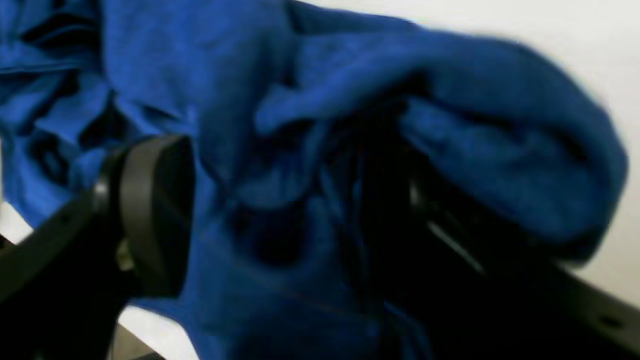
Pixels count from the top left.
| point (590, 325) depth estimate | 2.1 in |
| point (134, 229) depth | 3.0 in |
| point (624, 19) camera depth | 3.6 in |
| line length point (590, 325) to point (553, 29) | 2.9 in |
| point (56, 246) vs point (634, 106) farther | point (634, 106) |
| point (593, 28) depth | 3.7 in |
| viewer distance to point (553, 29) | 3.9 in |
